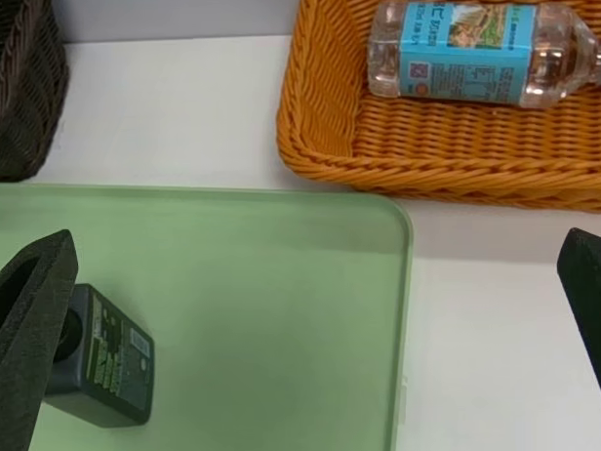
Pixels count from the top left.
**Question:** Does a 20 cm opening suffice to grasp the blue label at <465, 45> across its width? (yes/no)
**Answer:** yes

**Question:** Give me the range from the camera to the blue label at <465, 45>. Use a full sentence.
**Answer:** The blue label at <465, 45> has a depth from the camera of 0.418 m.

